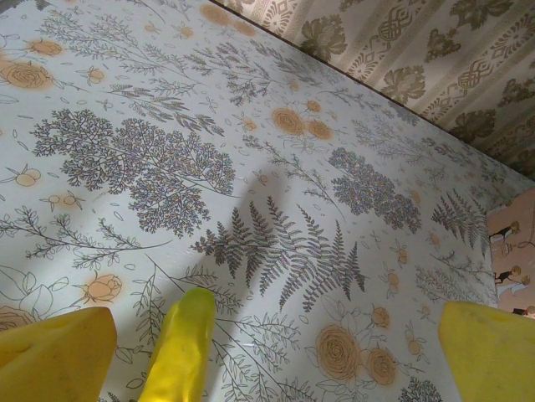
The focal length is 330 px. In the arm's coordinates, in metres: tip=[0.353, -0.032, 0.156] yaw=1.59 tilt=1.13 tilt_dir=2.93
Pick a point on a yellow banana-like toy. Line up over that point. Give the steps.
Yellow banana-like toy: pixel (180, 347)
Going straight down, the gripper lands at: (203, 365)
Gap right in the image ≈ -0.012 m
Gap up in the image ≈ 0.007 m
Image right, in the arm's axes = (cos(yaw), sin(yaw)) = (cos(1.59), sin(1.59)) = (-0.019, 1.000)
Image up, in the arm's axes = (-sin(yaw), cos(yaw)) = (-1.000, -0.019)
Move = gap right · image right + gap up · image up = -0.012 · (-0.019, 1.000) + 0.007 · (-1.000, -0.019) = (-0.007, -0.012) m
New position = tip + move = (0.353, -0.032) + (-0.007, -0.012) = (0.346, -0.044) m
Distance to move = √((-0.007)² + (-0.012)²) = 0.014 m
Lined up before moving (within 0.02 m)? 0.014 < 0.02, so yes
